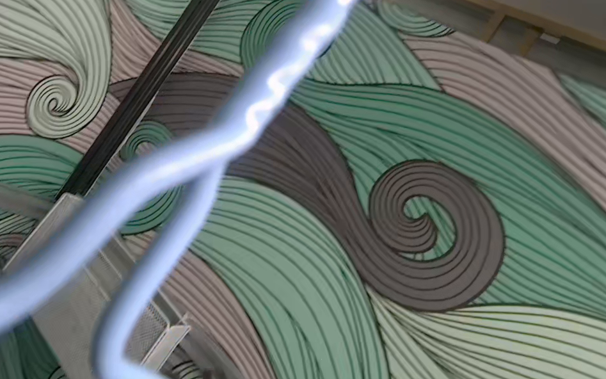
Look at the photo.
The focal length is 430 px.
Pixel (333, 112) is further than pixel (159, 244) by how much? [cm] Digits only. -> 56
Can you tell if pixel (63, 118) is closer to the camera than pixel (216, 140)? Answer yes or no. -> No.
At what distance from the camera does pixel (496, 90) appear? [cm] Digits only. -> 61
Does pixel (247, 130) or pixel (157, 93) sit farther from the camera? -> pixel (157, 93)
Using depth, how far is pixel (157, 93) from pixel (247, 130)? [cm] Digits only. -> 69
